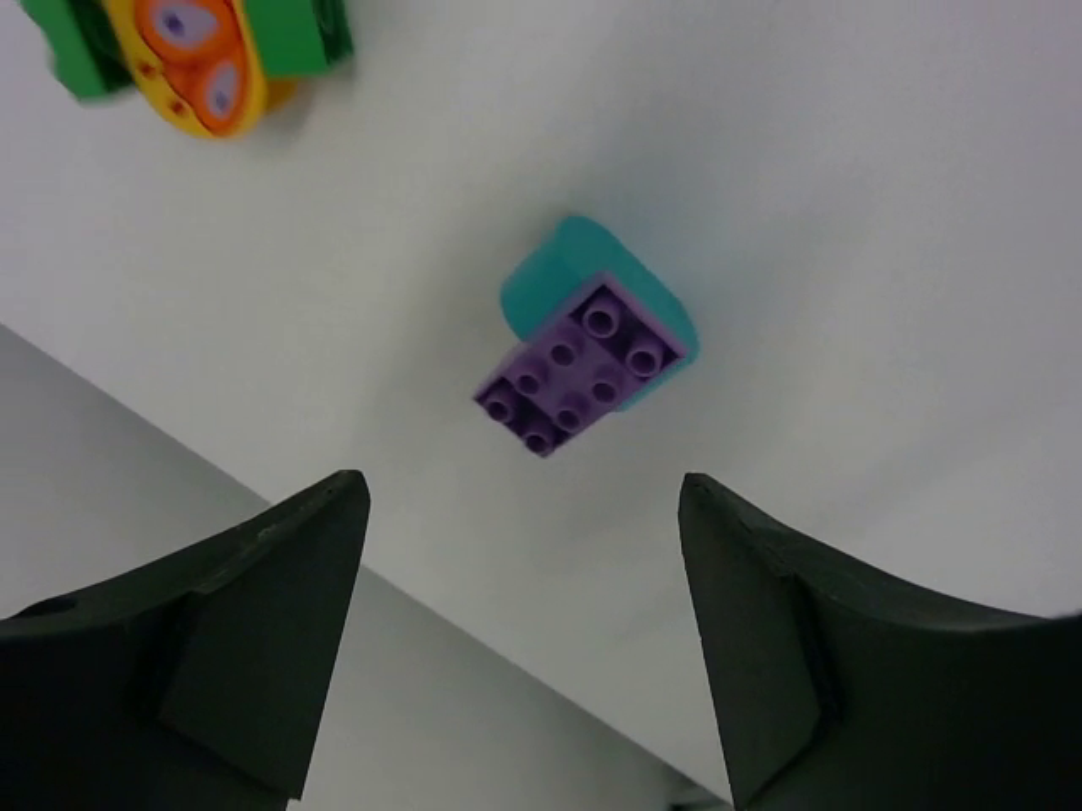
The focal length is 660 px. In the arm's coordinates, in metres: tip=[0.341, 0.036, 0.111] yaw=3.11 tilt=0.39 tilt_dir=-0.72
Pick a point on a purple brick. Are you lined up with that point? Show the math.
Purple brick: pixel (575, 375)
Spot straight below the gripper: (579, 369)
Gap right in the image ≈ -0.001 m
Gap up in the image ≈ -0.003 m
Image right, in the arm's axes = (cos(yaw), sin(yaw)) = (cos(3.11), sin(3.11)) = (-1.000, 0.032)
Image up, in the arm's axes = (-sin(yaw), cos(yaw)) = (-0.032, -1.000)
Move = gap right × image right + gap up × image up = -0.001 × (-1.000, 0.032) + (-0.003) × (-0.032, -1.000) = (0.001, 0.003) m
New position = tip + move = (0.341, 0.036) + (0.001, 0.003) = (0.342, 0.039) m
Distance to move = √(0.001² + 0.003²) = 0.003 m
Lined up (within 0.02 m)? 0.003 < 0.02, so yes
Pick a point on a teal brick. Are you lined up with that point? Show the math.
Teal brick: pixel (575, 271)
Spot straight below the gripper: (579, 369)
Gap right in the image ≈ -0.007 m
Gap up in the image ≈ 0.020 m
Image right, in the arm's axes = (cos(yaw), sin(yaw)) = (cos(3.11), sin(3.11)) = (-1.000, 0.032)
Image up, in the arm's axes = (-sin(yaw), cos(yaw)) = (-0.032, -1.000)
Move = gap right × image right + gap up × image up = -0.007 × (-1.000, 0.032) + 0.020 × (-0.032, -1.000) = (0.006, -0.020) m
New position = tip + move = (0.341, 0.036) + (0.006, -0.020) = (0.347, 0.016) m
Distance to move = √(0.006² + (-0.020)²) = 0.021 m
Lined up (within 0.02 m)? 0.021 ≥ 0.02, so no
